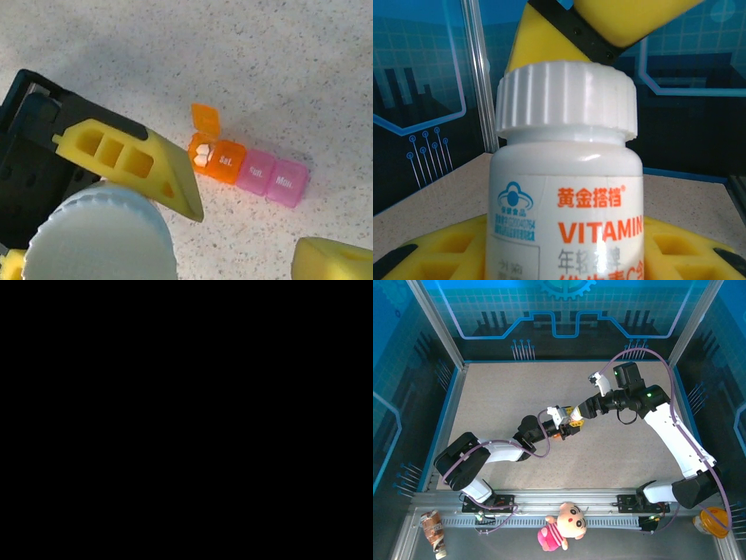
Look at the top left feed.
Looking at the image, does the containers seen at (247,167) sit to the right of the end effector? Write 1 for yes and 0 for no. 1
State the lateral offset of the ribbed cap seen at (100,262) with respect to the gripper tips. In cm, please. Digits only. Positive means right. -1.1
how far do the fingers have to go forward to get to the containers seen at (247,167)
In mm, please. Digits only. 227
